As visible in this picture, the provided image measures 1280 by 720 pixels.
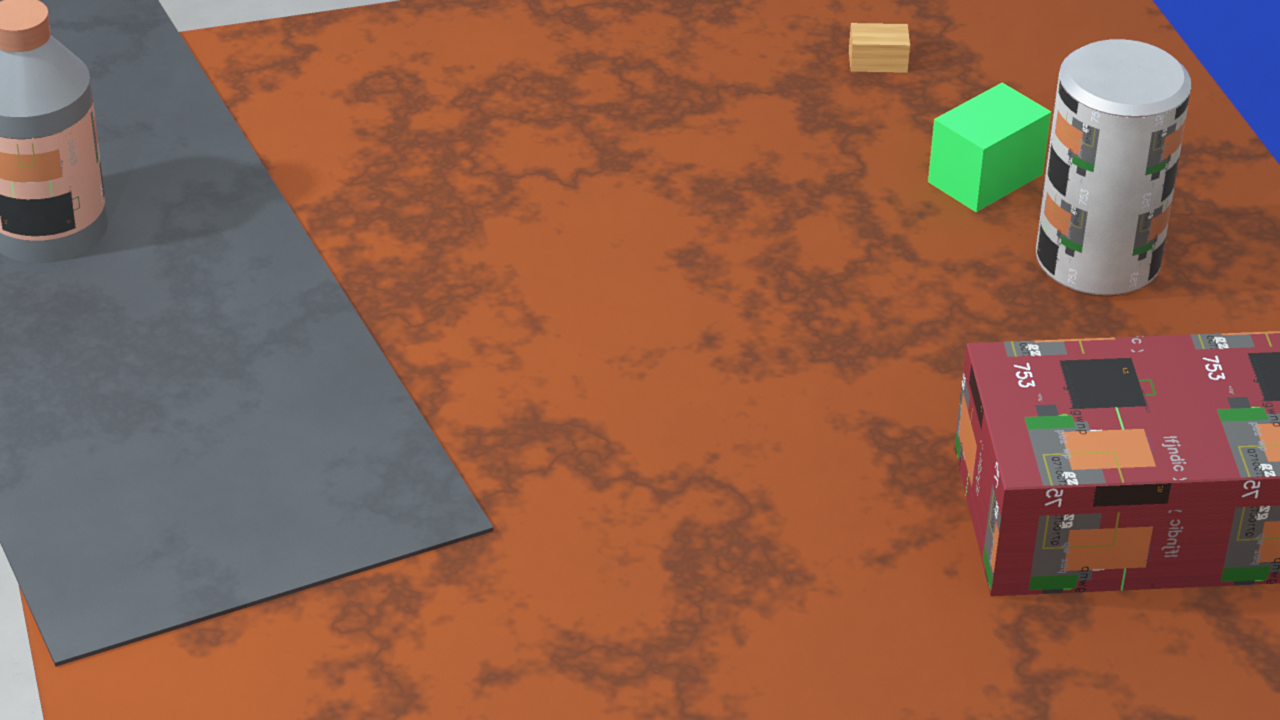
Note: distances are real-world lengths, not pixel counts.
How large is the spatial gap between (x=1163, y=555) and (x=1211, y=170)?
0.341 m

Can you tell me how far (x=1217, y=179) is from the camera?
5.287 feet

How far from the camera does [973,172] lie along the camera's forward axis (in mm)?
1572

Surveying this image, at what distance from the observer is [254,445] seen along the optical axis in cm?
142.5

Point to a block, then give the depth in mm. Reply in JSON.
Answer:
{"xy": [879, 47], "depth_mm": 1675}

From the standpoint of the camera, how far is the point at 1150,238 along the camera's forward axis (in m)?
1.509

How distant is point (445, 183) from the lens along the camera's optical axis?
62.82 inches

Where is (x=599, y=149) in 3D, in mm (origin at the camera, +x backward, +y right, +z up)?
(-1622, -22, 117)

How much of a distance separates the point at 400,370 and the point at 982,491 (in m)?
0.306

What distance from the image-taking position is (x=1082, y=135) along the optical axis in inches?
57.86

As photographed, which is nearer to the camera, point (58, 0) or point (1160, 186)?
point (1160, 186)

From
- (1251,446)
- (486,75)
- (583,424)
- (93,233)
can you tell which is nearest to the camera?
(1251,446)

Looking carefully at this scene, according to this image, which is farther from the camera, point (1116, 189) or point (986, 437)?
point (1116, 189)

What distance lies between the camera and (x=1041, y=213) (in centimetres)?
153.3

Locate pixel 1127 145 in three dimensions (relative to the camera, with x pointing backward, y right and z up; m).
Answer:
(-1.463, 0.244, 0.107)

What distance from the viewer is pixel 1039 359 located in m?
1.383

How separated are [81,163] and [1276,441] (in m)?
0.618

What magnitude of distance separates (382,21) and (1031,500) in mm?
578
